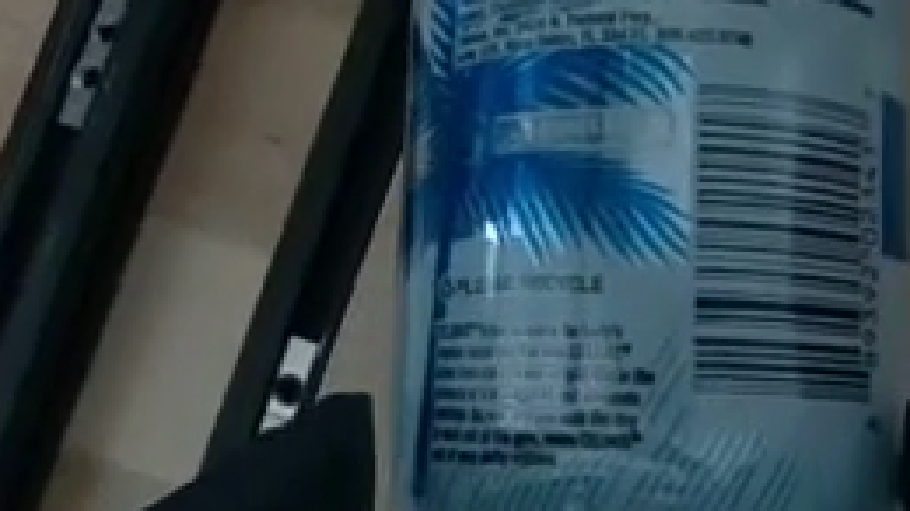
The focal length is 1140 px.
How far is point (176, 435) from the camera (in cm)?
19.1
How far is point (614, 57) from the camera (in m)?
0.105
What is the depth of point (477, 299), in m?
0.107
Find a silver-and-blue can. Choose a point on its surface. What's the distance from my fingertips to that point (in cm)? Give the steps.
Where the fingertips would meet: pixel (655, 453), depth ~ 11.0 cm
Silver-and-blue can: pixel (649, 141), depth ~ 10.4 cm
Forward = object depth - fingertip depth = 10.4 - 11.0 = -0.6 cm
Right of the fingertips ~ -0.1 cm
Down from the fingertips ~ -2.9 cm
Straight-line distance = sqrt(forward**2 + right**2 + down**2) = sqrt((-0.6)**2 + (-0.1)**2 + (-2.9)**2) = 3.0 cm
